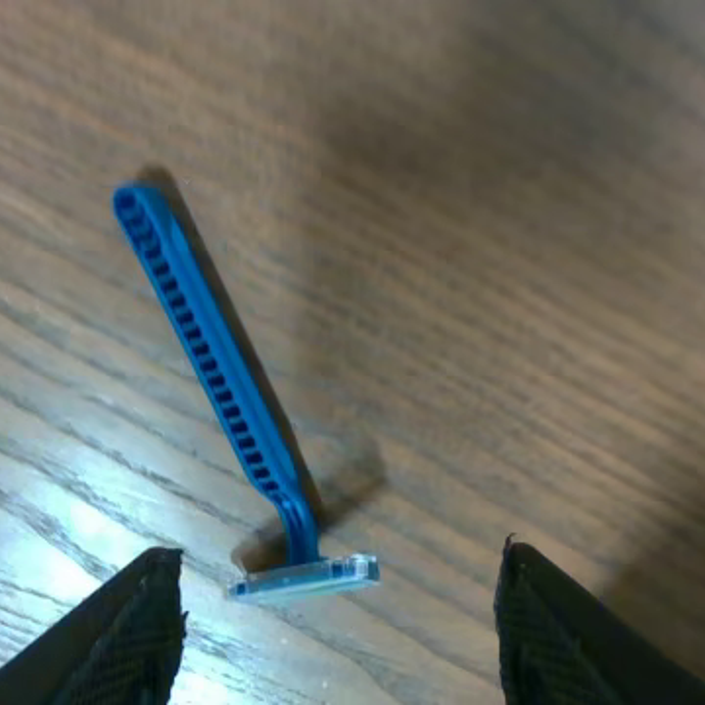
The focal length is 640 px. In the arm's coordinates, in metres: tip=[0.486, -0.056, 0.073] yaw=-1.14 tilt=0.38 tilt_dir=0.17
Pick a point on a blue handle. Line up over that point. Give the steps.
Blue handle: at (140, 206)
Spot straight below the gripper: (293, 453)
Gap right in the image ~ -0.038 m
Gap up in the image ~ 0.063 m
Image right, in the arm's axes = (cos(yaw), sin(yaw)) = (cos(-1.14), sin(-1.14)) = (0.418, -0.909)
Image up, in the arm's axes = (-sin(yaw), cos(yaw)) = (0.909, 0.418)
Move = gap right * image right + gap up * image up = -0.038 * (0.418, -0.909) + 0.063 * (0.909, 0.418) = (0.041, 0.061) m
Target = tip + move = (0.486, -0.056) + (0.041, 0.061) = (0.527, 0.005) m
Length of the move = sqrt(0.041**2 + 0.061**2) = 0.073 m
Lined up before moving (within 0.02 m)? 0.073 >= 0.02, so no
